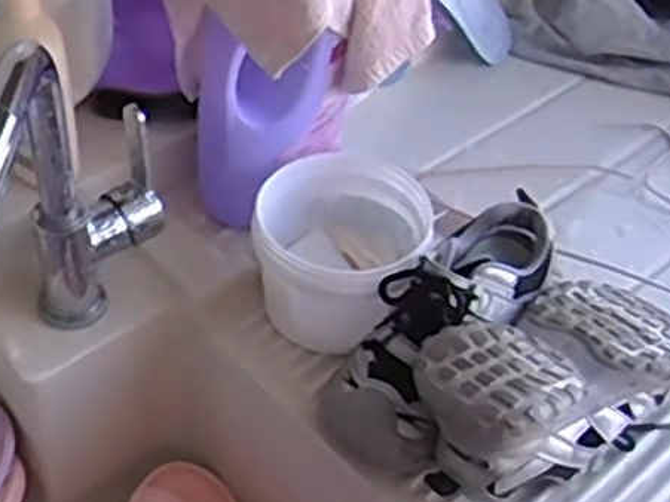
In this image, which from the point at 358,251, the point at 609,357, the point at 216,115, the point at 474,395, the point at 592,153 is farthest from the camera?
the point at 592,153

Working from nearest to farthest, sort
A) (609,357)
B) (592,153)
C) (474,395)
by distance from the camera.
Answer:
1. (474,395)
2. (609,357)
3. (592,153)

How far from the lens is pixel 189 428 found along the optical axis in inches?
30.88

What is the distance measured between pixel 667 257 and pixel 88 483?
1.690ft

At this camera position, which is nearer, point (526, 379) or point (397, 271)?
point (526, 379)

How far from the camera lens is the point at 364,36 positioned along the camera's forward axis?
2.209 ft

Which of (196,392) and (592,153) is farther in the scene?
(592,153)

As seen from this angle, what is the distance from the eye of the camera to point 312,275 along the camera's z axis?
0.640 metres

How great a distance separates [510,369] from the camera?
0.579 metres

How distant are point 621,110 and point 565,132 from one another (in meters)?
0.076

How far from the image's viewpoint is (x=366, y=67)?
68.9cm

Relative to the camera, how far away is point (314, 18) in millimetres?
584

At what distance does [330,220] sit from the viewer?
77.6cm

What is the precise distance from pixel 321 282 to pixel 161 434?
0.779 ft

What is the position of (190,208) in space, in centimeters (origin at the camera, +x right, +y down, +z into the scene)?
(-11.9, -3.5, 77.4)

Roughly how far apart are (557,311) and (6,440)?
0.419 metres

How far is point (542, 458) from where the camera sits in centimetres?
59.4

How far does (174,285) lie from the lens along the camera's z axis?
2.350 ft

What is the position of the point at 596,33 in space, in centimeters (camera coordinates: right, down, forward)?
(26.2, -21.9, 98.1)

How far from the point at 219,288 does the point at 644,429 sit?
32.8cm

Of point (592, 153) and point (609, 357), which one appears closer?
point (609, 357)

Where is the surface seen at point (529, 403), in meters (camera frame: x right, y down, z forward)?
(0.112, 0.088, 0.553)
